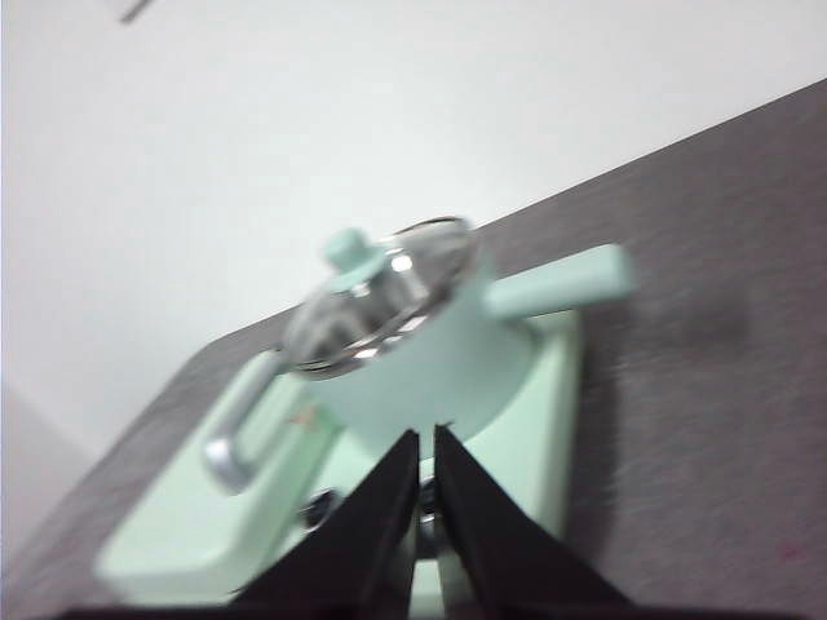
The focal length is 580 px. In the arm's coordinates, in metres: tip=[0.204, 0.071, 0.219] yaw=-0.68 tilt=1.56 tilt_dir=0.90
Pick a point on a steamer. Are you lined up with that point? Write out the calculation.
Steamer: pixel (433, 363)
Spot straight below the gripper: below the image
Gap right in the image ≈ -0.042 m
Gap up in the image ≈ 0.196 m
Image right, in the arm's axes = (cos(yaw), sin(yaw)) = (cos(-0.68), sin(-0.68)) = (0.778, -0.629)
Image up, in the arm's axes = (-sin(yaw), cos(yaw)) = (0.629, 0.778)
Move = gap right × image right + gap up × image up = -0.042 × (0.778, -0.629) + 0.196 × (0.629, 0.778) = (0.091, 0.179) m
Goal = tip + move = (0.204, 0.071) + (0.091, 0.179) = (0.295, 0.250) m
Length of the move = √(0.091² + 0.179²) = 0.201 m
Lined up (within 0.02 m)? 0.201 ≥ 0.02, so no
